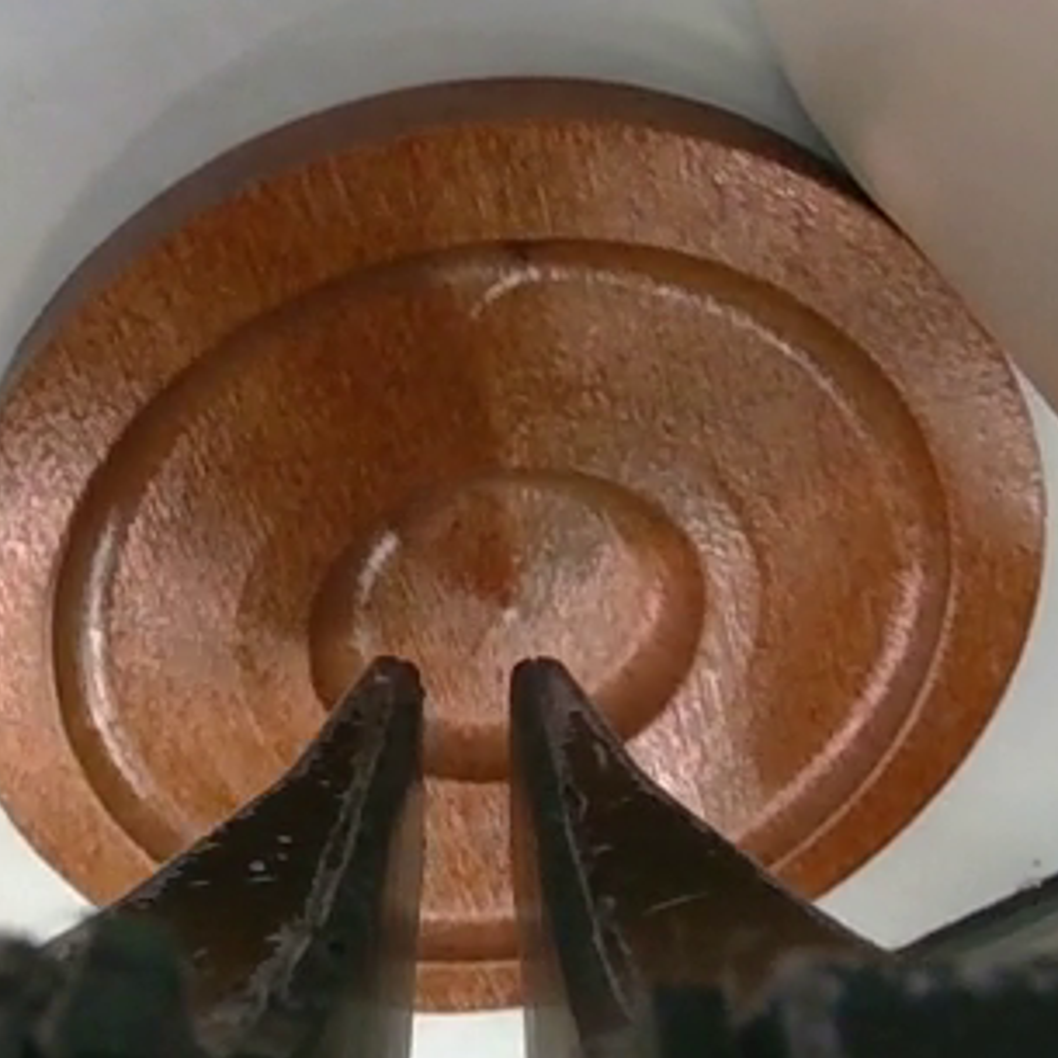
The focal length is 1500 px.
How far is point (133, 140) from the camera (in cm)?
12.8
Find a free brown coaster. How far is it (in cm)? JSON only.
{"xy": [515, 379], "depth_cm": 13.6}
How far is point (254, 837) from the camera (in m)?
0.099
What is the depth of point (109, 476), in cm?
13.6
